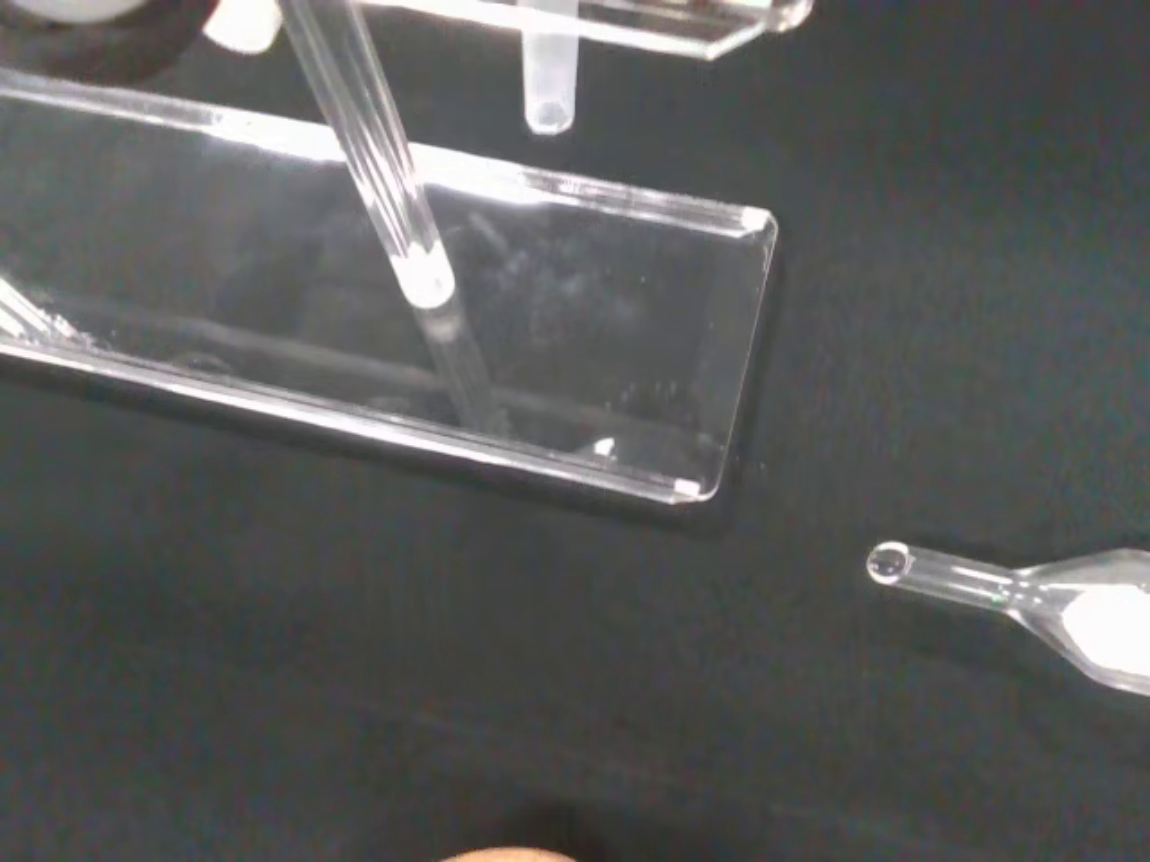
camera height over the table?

The camera is at 30.2 cm.

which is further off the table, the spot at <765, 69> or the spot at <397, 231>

The spot at <397, 231> is higher.

